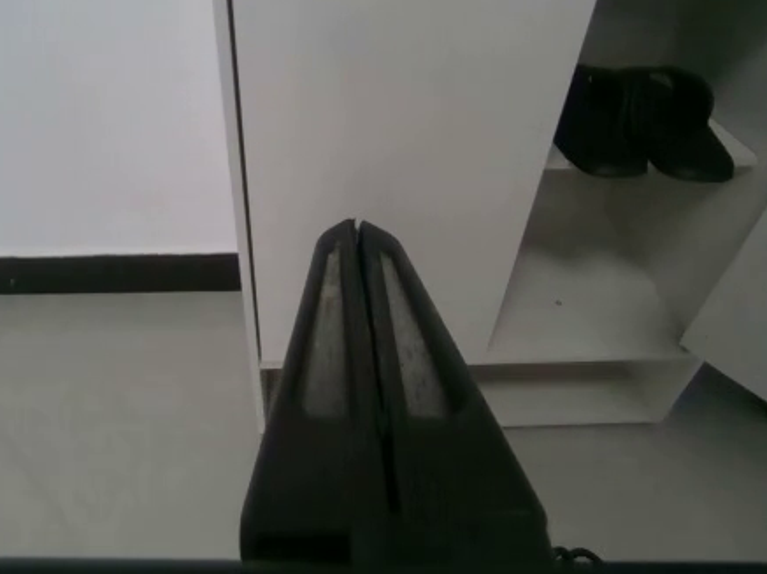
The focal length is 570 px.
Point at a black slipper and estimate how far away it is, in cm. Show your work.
Position in the image: (669, 93)
Edges: (629, 130), (708, 121)
Size in the image = sqrt((708 - 629)^2 + (130 - 121)^2) = 80 px
Actual size: about 9.0 cm
Distance from the camera = focal length * actual size / size in the image = 570 * 9.0 / 80 = 64.1 cm
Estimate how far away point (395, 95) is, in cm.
47.1
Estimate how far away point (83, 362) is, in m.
0.902
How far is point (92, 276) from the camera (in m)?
0.976
